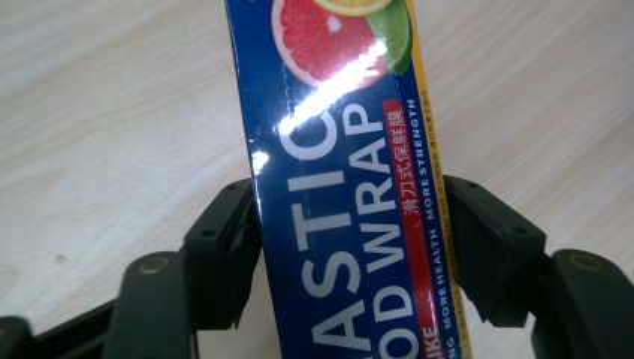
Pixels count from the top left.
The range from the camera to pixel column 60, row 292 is 115 mm.
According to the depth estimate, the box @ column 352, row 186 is 72 mm from the camera.
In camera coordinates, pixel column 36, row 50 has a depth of 116 mm.
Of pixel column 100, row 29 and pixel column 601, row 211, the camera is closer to pixel column 100, row 29.
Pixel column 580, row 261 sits 65 mm from the camera.
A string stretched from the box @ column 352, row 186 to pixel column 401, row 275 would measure 28 mm.
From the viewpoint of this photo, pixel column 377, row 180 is 79 mm away.
